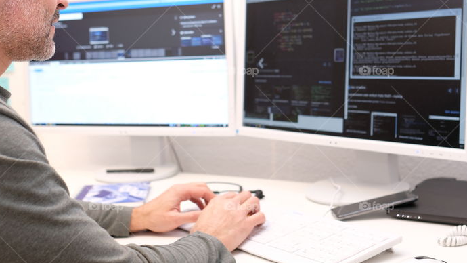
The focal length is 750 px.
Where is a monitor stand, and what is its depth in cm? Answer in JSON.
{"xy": [361, 181], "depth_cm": 152.8}
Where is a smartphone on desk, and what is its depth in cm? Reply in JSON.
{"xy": [373, 205], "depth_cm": 133.7}
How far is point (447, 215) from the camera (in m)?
1.278
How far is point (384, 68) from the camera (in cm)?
141.4
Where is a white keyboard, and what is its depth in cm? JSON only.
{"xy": [313, 243], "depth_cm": 117.6}
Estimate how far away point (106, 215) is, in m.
1.311
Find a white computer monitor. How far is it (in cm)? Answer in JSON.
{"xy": [366, 64], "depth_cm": 143.8}
